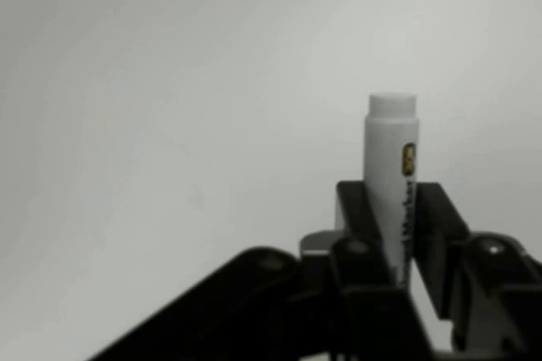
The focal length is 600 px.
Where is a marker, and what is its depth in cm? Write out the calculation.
Pixel: (392, 123)
Edge pixels: (366, 188), (415, 190)
Apparent span = sqrt((415 - 366)^2 + (190 - 188)^2) = 49 px
Actual span: about 1.3 cm
Distance from the camera = focal length * actual span / apparent span = 600 * 1.3 / 49 = 15.9 cm
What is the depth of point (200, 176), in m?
0.318
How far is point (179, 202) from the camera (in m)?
0.310
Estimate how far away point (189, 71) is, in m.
0.341
